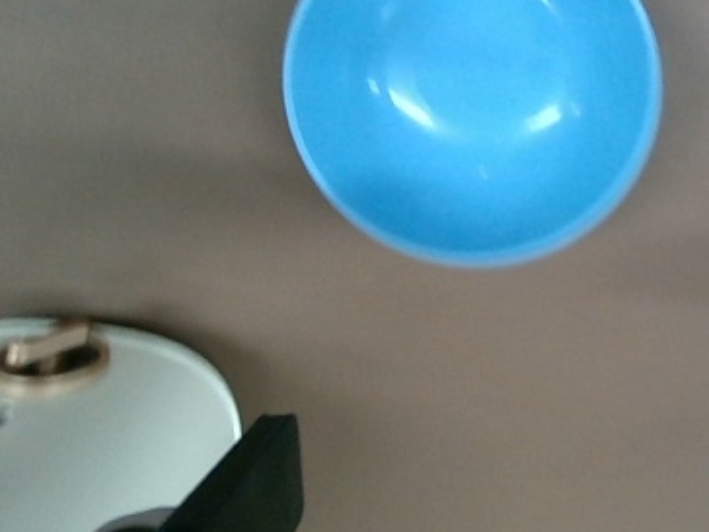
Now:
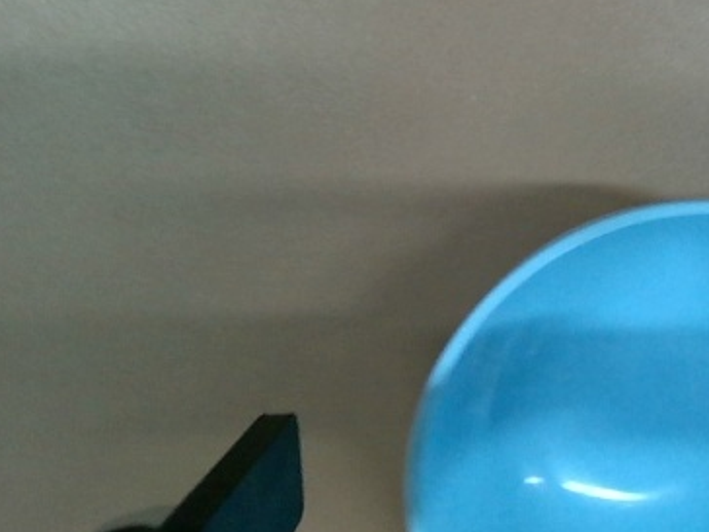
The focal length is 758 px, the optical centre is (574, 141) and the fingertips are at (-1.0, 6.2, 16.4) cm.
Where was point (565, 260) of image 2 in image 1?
out of view
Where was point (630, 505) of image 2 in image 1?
[440, 129]
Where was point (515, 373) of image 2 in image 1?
[362, 13]
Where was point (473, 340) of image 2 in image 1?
out of view
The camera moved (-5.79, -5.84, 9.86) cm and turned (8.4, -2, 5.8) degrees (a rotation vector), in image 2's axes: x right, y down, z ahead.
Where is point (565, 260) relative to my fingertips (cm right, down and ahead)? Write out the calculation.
In image 1: out of view, so can't triangulate
Depth ≈ 19.4 cm
Right of the camera = (x − centre x) × depth ÷ focal length = (565 − 574) × 19.4 ÷ 758 = -0.2 cm
Down from the camera = (y − centre y) × depth ÷ focal length = (260 − 141) × 19.4 ÷ 758 = 3.0 cm
From the fingertips = (right, down, depth) − fingertips = (-0.2, 3.0, 19.4) − (-1.0, 6.2, 16.4) = (0.8, -3.2, 3.0) cm
Between the fingers? no
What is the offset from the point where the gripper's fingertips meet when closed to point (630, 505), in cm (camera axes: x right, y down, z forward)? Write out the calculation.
In image 1: (440, 129)
Lens distortion: small
Without the rotation = (440, 129) rotated by (-8.4, 2, -5.8) degrees = (471, 253)
Parallax in y = 253 − 505 = -252 px
Pixels from centre = 253 − 141 = 112 px
Depth = (focal length × move down − pixels from centre × move ahead) ÷ parallax = (758 × (-5.84) − 112 × 9.86) ÷ (-252) = (-4426.72 − 1104.32) ÷ (-252) = -5531.04 ÷ (-252) = 21.9 cm
Right of the camera = (x − centre x) × depth ÷ focal length = (630 − 574) × 21.9 ÷ 758 = 1.6 cm
Down from the camera = (y − centre y) × depth ÷ focal length = (505 − 141) × 21.9 ÷ 758 = 10.5 cm
From the fingertips = (right, down, depth) − fingertips = (1.6, 10.5, 21.9) − (-1.0, 6.2, 16.4) = (2.6, 4.3, 5.5) cm
Between the fingers? no
